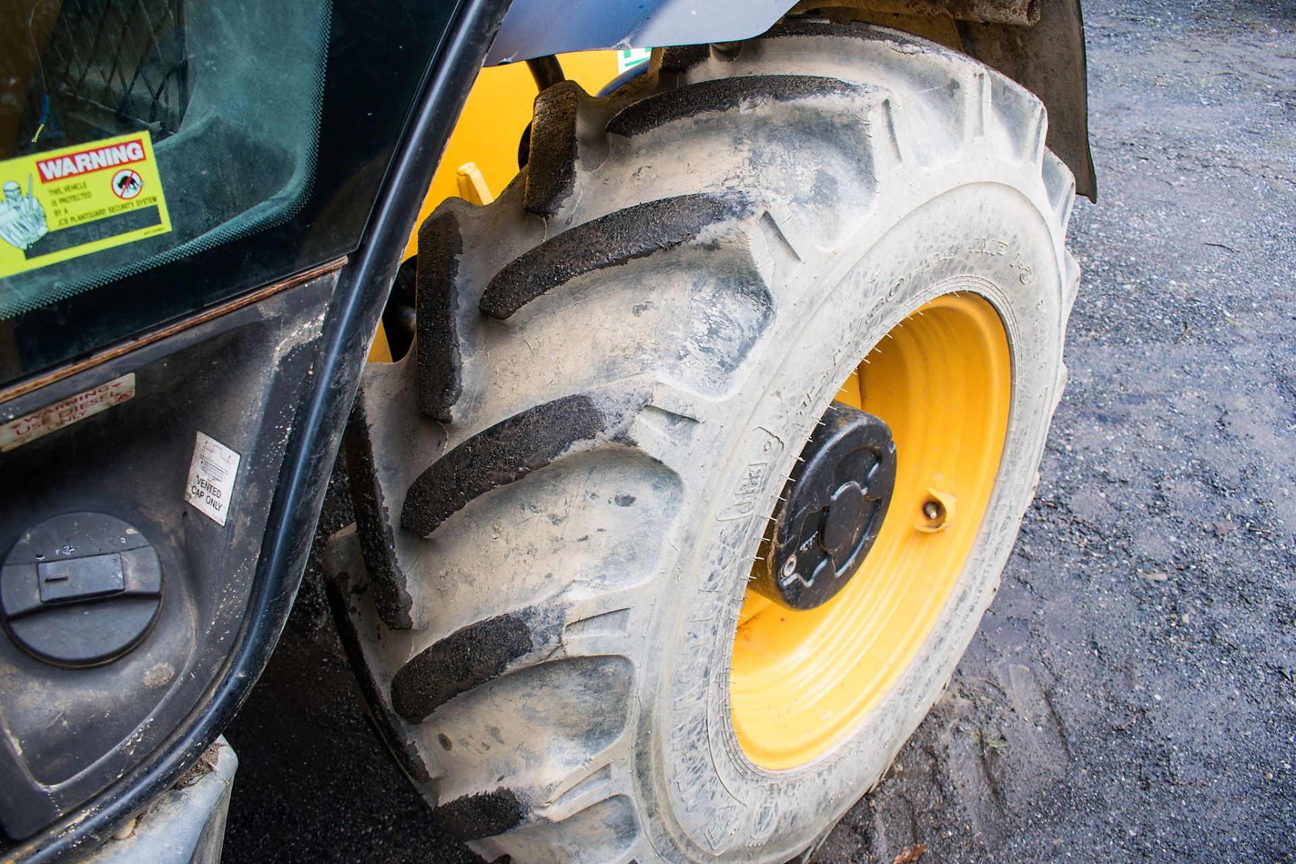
Please report the distance between the lens and the spot at pixel (499, 583). In feet, please. Format: JSON
Answer: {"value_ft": 4.2}
If I drew a straight line from the spot at pixel (539, 698) to the warning text on sticker located at (90, 160), how long would it be in feet? Format: JSON
Answer: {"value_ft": 2.0}
If you measured from the camera, would the warning text on sticker located at (90, 160) or the black wheel hub cap located at (828, 511) be closer? Format: JSON
Answer: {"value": "warning text on sticker"}
If you measured from the camera, would the vented cap only sticker located at (211, 478) or the spot at pixel (876, 615) be closer? Format: JSON
Answer: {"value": "vented cap only sticker located at (211, 478)"}
Could you estimate how far the spot at pixel (539, 698) is from the camera in feet? Format: JSON
Answer: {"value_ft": 4.3}
If I'm looking through this camera, how far away is the spot at pixel (772, 373) in feet? Format: JSON
Answer: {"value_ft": 4.3}
Any idea how far the vented cap only sticker located at (211, 478) is from the black wheel hub cap located at (828, 511) in feet? Format: JSON
Answer: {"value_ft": 2.3}
What's the distance between the spot at pixel (876, 615) and the spot at pixel (772, 373) in feet? Format: JSON
Answer: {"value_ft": 2.0}
